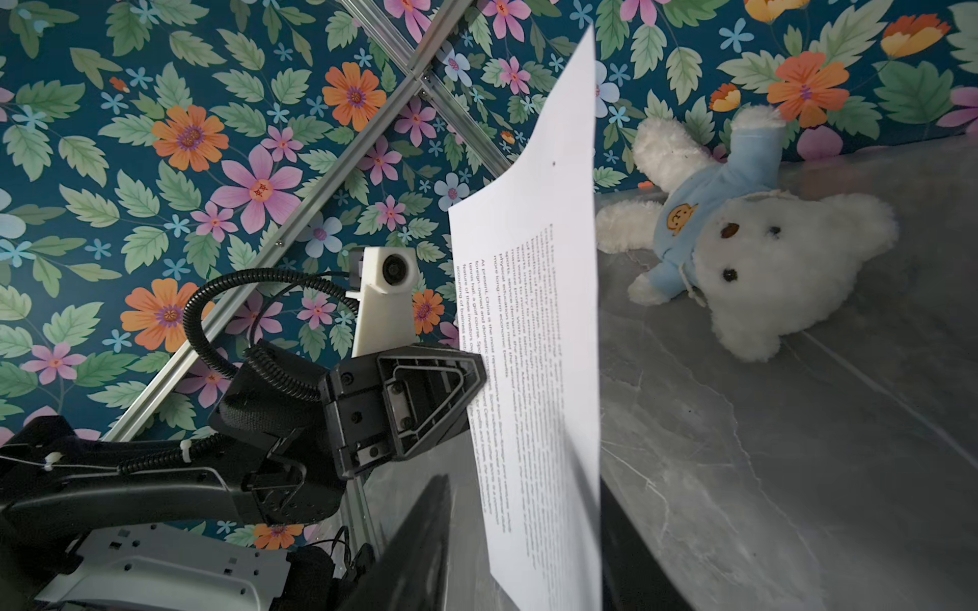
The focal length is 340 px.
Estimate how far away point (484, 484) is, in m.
0.187
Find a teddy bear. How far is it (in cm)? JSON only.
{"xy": [772, 253], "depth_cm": 27.9}
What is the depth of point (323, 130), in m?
0.669
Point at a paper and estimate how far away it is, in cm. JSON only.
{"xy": [535, 548], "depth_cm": 14.9}
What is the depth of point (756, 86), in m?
0.398
